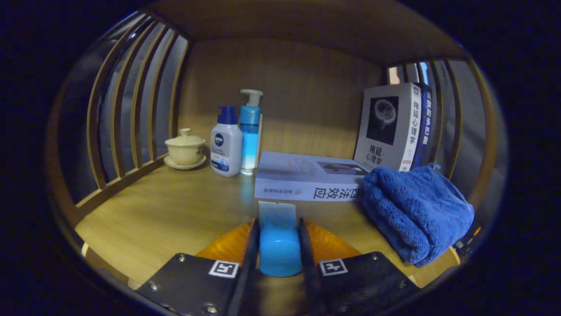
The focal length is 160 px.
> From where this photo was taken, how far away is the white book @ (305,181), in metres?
0.221 metres
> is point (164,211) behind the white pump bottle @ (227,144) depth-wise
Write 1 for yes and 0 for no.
0
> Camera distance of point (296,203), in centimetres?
21.4 centimetres
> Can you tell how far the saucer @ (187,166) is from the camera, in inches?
10.4 inches
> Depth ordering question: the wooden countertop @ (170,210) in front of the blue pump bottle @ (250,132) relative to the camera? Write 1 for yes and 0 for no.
1
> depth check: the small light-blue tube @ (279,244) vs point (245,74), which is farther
point (245,74)
